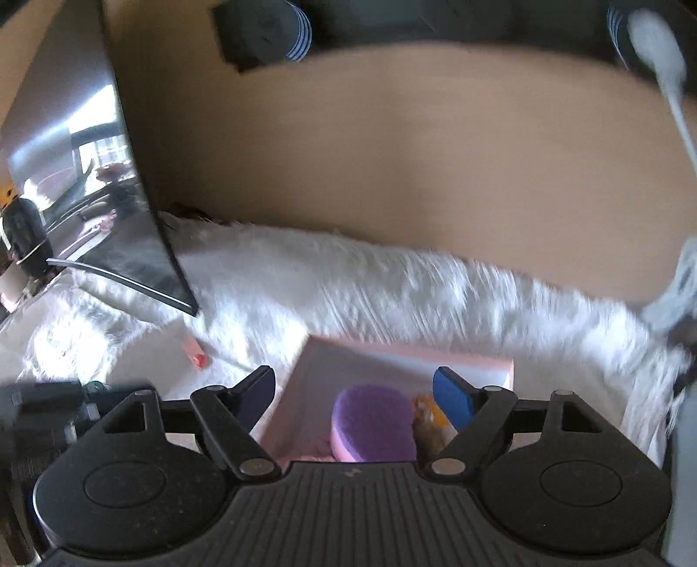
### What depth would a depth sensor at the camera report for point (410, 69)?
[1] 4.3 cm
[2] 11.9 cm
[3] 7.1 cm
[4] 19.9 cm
[4] 19.9 cm

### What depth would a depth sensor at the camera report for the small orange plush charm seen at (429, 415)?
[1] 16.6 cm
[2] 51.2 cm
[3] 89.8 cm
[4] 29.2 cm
[4] 29.2 cm

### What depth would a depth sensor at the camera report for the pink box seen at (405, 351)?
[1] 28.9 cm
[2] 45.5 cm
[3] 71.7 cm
[1] 28.9 cm

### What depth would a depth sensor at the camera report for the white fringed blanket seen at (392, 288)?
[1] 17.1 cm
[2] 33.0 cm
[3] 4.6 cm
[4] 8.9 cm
[2] 33.0 cm

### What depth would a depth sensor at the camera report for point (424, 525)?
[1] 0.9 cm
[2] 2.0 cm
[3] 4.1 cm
[3] 4.1 cm

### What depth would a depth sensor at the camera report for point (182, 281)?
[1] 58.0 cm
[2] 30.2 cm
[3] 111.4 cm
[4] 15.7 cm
[2] 30.2 cm

